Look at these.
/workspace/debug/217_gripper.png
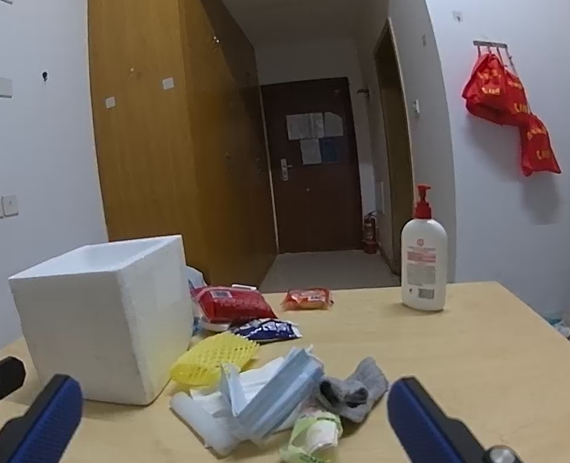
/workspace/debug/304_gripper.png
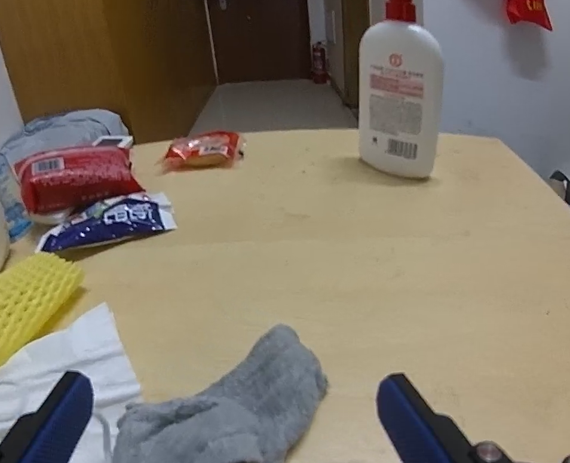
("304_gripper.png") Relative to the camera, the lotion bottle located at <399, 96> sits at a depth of 0.30 m.
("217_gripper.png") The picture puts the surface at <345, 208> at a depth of 4.32 m.
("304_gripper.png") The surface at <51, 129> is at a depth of 1.35 m.
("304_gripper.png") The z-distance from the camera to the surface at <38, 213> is 0.29 m.
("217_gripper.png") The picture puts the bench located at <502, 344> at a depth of 0.42 m.
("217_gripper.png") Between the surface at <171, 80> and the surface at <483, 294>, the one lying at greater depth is the surface at <171, 80>.
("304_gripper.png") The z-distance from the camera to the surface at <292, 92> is 3.37 m.
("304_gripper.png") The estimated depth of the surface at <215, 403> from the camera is 0.14 m.
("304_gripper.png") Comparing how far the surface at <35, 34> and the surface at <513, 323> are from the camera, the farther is the surface at <35, 34>.
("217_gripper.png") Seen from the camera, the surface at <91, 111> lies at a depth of 1.83 m.
